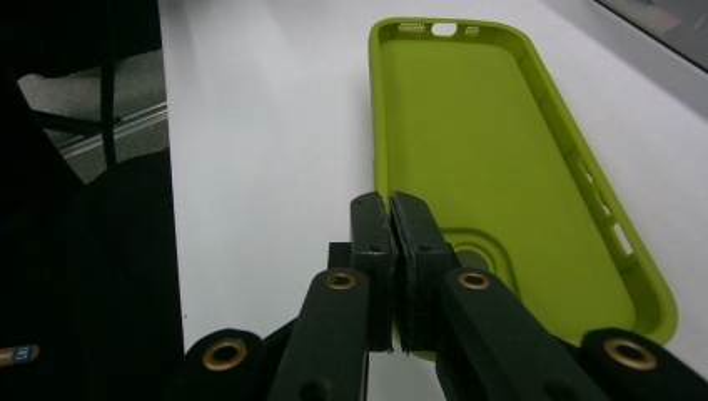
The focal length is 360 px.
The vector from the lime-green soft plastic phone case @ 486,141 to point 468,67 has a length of 1.8 in.
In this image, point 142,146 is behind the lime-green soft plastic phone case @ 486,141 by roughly 37.9 in.
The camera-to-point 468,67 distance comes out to 6.9 in.
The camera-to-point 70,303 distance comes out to 9.3 in.
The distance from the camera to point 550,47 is 7.8 in.
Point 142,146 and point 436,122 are 46.7 in apart.
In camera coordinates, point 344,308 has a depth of 2.4 in.
